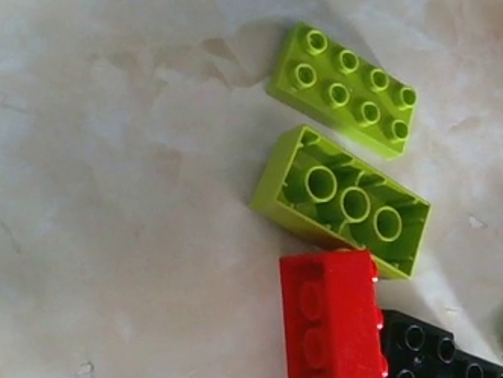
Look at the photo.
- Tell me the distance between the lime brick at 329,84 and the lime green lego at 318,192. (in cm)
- 4.5 cm
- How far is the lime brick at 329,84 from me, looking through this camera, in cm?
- 23.6 cm
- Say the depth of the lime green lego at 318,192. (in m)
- 0.217 m
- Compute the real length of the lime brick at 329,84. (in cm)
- 6.2 cm
